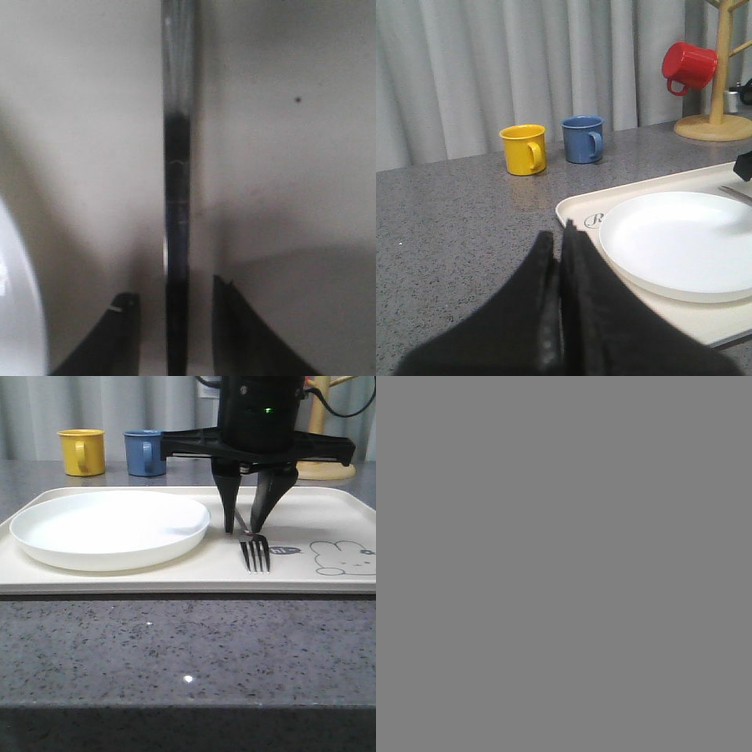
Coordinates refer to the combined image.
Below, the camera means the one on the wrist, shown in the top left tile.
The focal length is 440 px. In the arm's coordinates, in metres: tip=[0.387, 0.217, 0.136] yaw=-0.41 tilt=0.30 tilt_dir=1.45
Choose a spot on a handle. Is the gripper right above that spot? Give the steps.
Handle: pixel (178, 179)
Going straight down, the gripper lands at: (184, 312)
Offset right in the picture ≈ -0.002 m
Offset up in the picture ≈ 0.039 m
Picture right, in the arm's axes = (cos(yaw), sin(yaw)) = (cos(-0.41), sin(-0.41)) = (0.917, -0.399)
Picture up, in the arm's axes = (-sin(yaw), cos(yaw)) = (0.399, 0.917)
Move = offset right × picture right + offset up × picture up = -0.002 × (0.917, -0.399) + 0.039 × (0.399, 0.917) = (0.014, 0.037) m
Goal = tip + move = (0.387, 0.217) + (0.014, 0.037) = (0.401, 0.254) m
Length of the move = √(0.014² + 0.037²) = 0.040 m
Lined up (within 0.02 m)? 0.040 ≥ 0.02, so no
